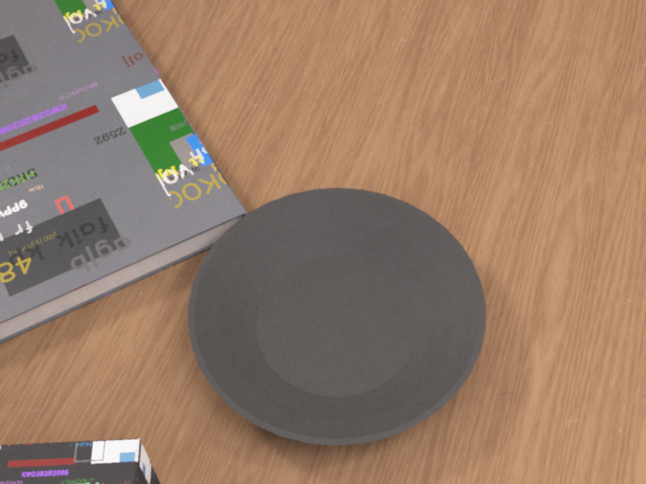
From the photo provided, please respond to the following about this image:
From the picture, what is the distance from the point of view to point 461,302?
46.7 centimetres

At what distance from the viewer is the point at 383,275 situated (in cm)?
49.3

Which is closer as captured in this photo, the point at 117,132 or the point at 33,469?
the point at 33,469

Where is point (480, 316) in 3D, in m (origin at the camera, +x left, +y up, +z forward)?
(-0.077, -0.037, 0.456)

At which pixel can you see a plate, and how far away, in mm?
[337, 316], 479 mm

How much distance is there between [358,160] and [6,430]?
0.791 ft

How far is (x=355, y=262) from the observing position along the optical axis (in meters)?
0.50

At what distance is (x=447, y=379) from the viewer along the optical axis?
44.1 cm

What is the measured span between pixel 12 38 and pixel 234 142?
0.16 m

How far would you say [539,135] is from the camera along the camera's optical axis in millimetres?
551

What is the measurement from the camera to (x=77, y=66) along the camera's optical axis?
22.34 inches

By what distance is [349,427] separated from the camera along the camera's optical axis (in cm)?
43.0

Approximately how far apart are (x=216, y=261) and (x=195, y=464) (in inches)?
4.07

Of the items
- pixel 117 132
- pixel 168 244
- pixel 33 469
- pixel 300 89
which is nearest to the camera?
pixel 33 469

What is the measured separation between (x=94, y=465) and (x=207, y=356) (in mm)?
99

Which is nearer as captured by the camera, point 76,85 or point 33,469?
point 33,469

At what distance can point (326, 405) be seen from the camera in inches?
17.59

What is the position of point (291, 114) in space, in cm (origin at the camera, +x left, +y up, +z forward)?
(1.9, 7.7, 56.5)
